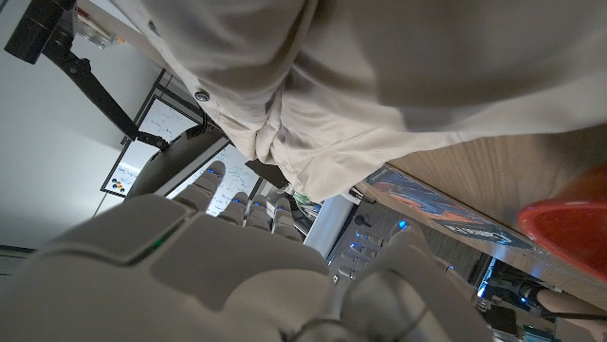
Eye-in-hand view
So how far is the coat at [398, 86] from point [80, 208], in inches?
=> Roughly 98.4 in
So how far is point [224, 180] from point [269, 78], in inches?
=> Roughly 85.3 in
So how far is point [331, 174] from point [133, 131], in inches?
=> Roughly 28.9 in
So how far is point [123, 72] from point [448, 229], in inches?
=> Roughly 87.4 in
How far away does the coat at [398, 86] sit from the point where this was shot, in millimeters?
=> Roughly 80 mm
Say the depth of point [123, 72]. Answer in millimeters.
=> Roughly 1624 mm
